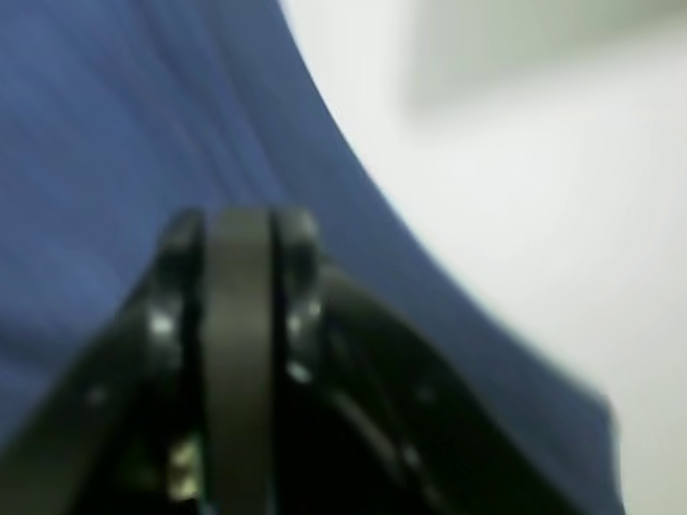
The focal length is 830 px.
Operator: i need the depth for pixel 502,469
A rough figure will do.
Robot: 7 cm
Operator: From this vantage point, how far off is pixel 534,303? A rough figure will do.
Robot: 23 cm
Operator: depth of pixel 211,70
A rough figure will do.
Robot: 23 cm
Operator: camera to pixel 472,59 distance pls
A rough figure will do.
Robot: 24 cm
